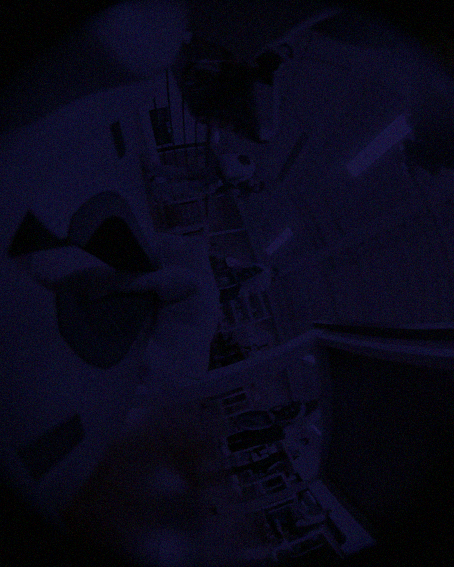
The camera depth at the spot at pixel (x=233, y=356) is 2.7 m.
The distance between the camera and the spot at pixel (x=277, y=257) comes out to 4.6 m.
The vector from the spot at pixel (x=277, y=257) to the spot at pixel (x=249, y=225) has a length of 1.6 m.
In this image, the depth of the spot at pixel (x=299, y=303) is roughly 4.0 m.
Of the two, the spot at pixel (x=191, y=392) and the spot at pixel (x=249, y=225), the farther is the spot at pixel (x=249, y=225).
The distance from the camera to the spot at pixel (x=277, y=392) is 4.0 m.
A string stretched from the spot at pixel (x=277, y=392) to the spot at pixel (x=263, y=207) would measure 6.7 m.
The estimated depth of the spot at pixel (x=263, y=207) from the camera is 4.3 m.
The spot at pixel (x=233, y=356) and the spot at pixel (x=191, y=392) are 2.7 m apart.
